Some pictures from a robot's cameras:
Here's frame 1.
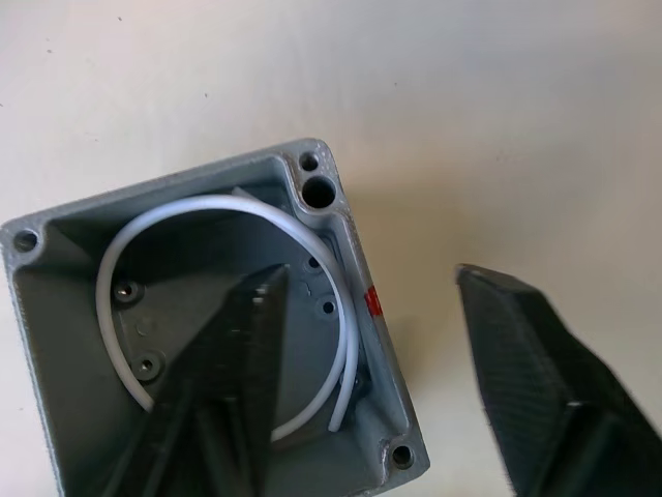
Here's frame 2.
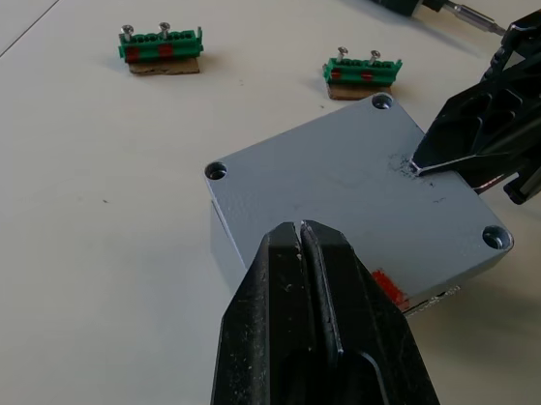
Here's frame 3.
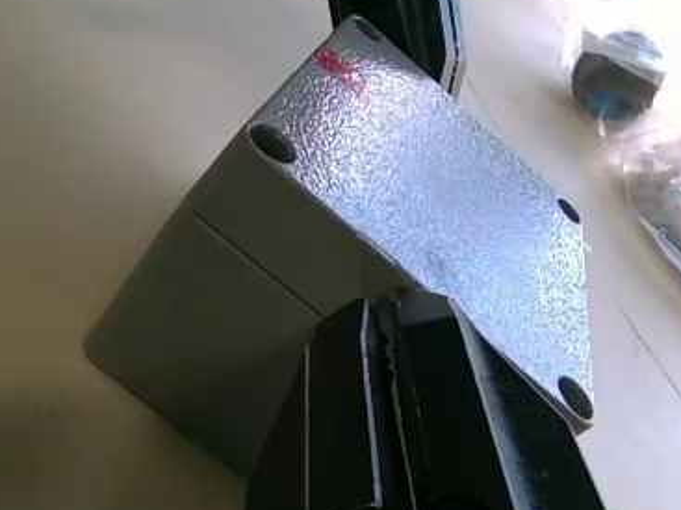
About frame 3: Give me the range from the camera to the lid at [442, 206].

12.3 centimeters

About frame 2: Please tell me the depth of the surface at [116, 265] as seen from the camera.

16.5 centimeters

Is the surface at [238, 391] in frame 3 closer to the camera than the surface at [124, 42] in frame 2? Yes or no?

Yes

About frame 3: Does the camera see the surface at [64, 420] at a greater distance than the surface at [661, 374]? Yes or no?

No

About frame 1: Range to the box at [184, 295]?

10.6 centimeters

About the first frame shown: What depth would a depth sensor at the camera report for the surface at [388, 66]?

14.6 centimeters

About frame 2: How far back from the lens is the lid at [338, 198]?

12.3 centimeters

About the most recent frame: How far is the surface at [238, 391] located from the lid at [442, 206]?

4.6 centimeters

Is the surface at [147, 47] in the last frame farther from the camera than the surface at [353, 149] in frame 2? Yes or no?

Yes

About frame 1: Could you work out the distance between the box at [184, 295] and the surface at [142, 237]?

1.9 centimeters

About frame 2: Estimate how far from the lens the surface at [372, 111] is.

14.0 centimeters

